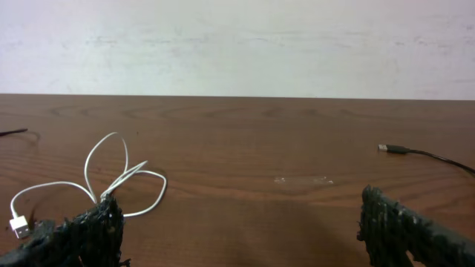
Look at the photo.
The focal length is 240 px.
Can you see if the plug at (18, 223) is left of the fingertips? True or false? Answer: true
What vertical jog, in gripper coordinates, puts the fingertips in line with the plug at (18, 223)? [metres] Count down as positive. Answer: 0.144
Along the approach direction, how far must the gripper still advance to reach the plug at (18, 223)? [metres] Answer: 0.137
